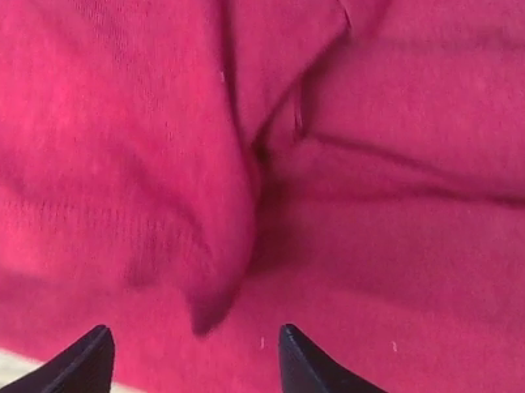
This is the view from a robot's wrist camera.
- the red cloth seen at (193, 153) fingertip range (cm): 5.6
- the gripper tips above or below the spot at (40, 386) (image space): above
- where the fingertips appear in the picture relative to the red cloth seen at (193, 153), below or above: below
